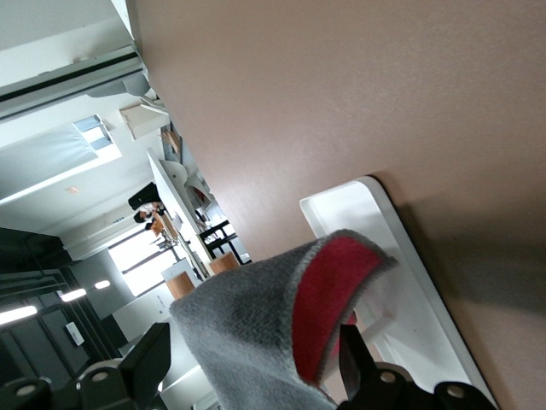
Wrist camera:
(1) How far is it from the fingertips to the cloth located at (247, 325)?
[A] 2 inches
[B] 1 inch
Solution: B
